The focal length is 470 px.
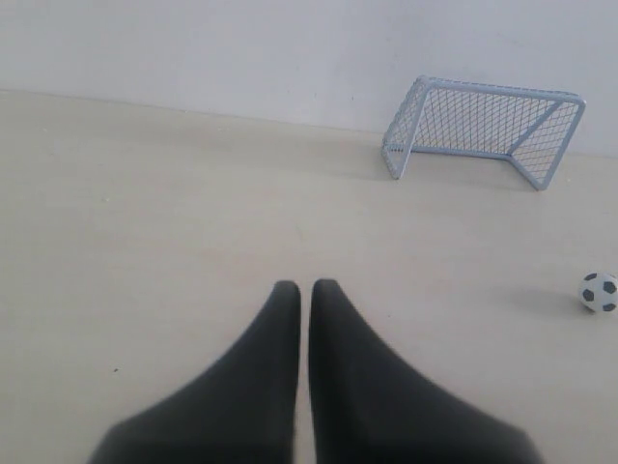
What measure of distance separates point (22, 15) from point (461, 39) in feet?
1.90

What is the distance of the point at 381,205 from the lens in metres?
0.54

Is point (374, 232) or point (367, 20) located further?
point (367, 20)

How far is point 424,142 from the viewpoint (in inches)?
26.75

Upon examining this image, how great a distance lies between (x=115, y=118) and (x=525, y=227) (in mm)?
537

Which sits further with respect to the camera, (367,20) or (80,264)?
(367,20)

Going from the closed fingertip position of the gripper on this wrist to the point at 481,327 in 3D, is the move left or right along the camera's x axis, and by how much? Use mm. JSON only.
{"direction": "right", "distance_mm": 140}

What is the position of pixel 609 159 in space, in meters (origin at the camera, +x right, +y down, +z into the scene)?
(0.467, -0.078, 0.741)

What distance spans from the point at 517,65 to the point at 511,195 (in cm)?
20.0

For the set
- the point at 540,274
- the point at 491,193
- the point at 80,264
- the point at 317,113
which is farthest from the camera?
the point at 317,113

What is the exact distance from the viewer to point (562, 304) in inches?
16.73

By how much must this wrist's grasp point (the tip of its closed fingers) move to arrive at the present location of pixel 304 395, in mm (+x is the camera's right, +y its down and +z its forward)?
(-3, 92, 199)

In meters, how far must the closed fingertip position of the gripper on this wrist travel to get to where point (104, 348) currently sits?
0.26

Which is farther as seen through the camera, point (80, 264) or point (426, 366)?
point (80, 264)

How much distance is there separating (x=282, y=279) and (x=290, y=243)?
0.163 ft

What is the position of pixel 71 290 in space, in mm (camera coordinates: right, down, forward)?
(-183, 62, 374)

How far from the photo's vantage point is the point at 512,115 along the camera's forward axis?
661 mm

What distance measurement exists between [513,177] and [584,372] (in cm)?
33.5

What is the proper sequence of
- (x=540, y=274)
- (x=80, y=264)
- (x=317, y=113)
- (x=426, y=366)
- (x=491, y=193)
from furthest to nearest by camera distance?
(x=317, y=113) > (x=491, y=193) > (x=540, y=274) > (x=80, y=264) > (x=426, y=366)

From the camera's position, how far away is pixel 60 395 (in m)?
0.30

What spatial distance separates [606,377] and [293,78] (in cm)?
50.7

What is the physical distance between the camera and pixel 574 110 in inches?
24.30

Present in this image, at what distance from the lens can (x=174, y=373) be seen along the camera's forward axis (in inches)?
12.60

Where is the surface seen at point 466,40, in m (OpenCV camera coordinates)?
(0.215, -0.229, 0.645)

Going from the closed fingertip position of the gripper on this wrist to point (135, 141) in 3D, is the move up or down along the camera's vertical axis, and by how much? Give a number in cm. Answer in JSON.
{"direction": "up", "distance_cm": 11.8}

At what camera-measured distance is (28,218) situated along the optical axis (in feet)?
1.45

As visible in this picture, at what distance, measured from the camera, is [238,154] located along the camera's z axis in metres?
0.60
